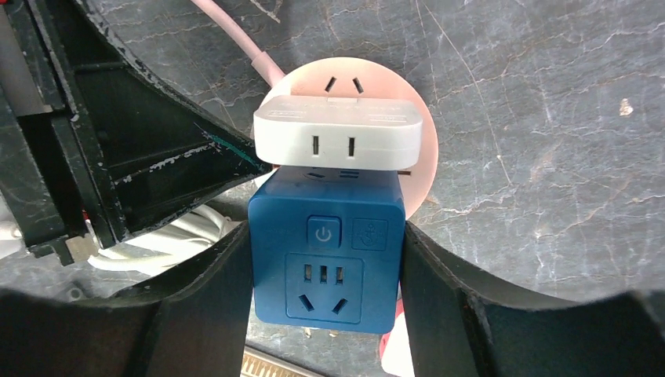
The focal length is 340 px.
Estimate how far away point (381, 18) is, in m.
0.185
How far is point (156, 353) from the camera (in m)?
0.061
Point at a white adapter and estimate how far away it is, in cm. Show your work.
Pixel: (314, 131)
Opposite edges: (254, 129), (421, 136)
Size in the image = sqrt((421 - 254)^2 + (136 - 129)^2) = 167 px
Physical size: about 6.2 cm
Depth = focal length * physical size / size in the image = 340 * 6.2 / 167 = 12.6 cm
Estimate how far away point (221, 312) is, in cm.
9.6
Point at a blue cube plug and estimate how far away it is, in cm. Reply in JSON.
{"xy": [326, 212], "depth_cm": 12.4}
